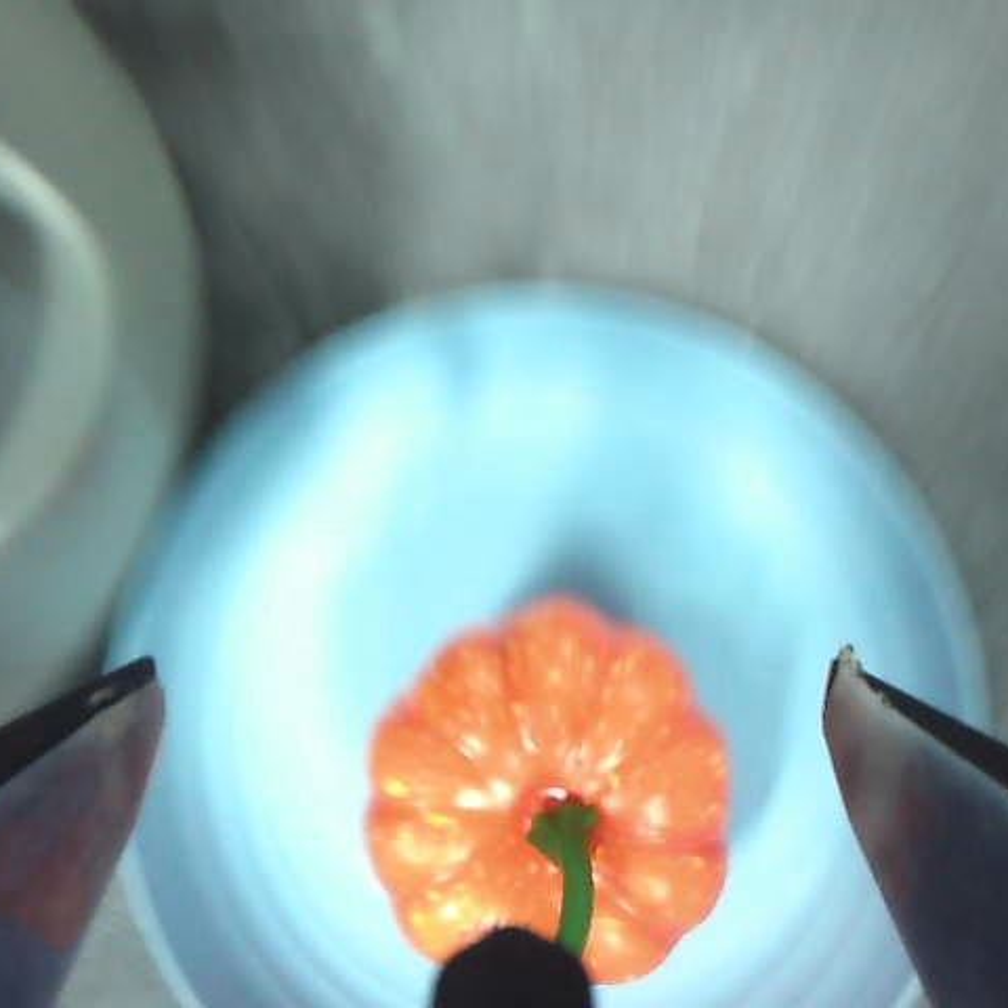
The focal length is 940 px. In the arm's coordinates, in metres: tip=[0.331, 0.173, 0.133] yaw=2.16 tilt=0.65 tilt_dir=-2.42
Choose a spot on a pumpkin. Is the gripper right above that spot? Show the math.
Pumpkin: pixel (549, 788)
Going straight down, the gripper lands at: (523, 710)
Offset right in the picture: about 0.005 m
Offset up in the picture: about -0.016 m
Picture right, in the arm's axes = (cos(yaw), sin(yaw)) = (cos(2.16), sin(2.16)) = (-0.556, 0.831)
Picture up, in the arm's axes = (-sin(yaw), cos(yaw)) = (-0.831, -0.556)
Move = offset right * picture right + offset up * picture up = 0.005 * (-0.556, 0.831) + (-0.016) * (-0.831, -0.556) = (0.011, 0.013) m
Target = tip + move = (0.331, 0.173) + (0.011, 0.013) = (0.342, 0.186) m
Length of the move = sqrt(0.011^2 + 0.013^2) = 0.017 m
Lined up (within 0.02 m)? 0.017 < 0.02, so yes
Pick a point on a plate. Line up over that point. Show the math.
Plate: pixel (502, 484)
Going straight down, the gripper lands at: (523, 710)
Offset right in the picture: about -0.008 m
Offset up in the picture: about 0.063 m
Picture right, in the arm's axes = (cos(yaw), sin(yaw)) = (cos(2.16), sin(2.16)) = (-0.556, 0.831)
Picture up, in the arm's axes = (-sin(yaw), cos(yaw)) = (-0.831, -0.556)
Move = offset right * picture right + offset up * picture up = -0.008 * (-0.556, 0.831) + 0.063 * (-0.831, -0.556) = (-0.048, -0.042) m
Target = tip + move = (0.331, 0.173) + (-0.048, -0.042) = (0.283, 0.131) m
Length of the move = sqrt((-0.048)^2 + (-0.042)^2) = 0.064 m
Already lined up (within 0.02 m)? 0.064 >= 0.02, so no
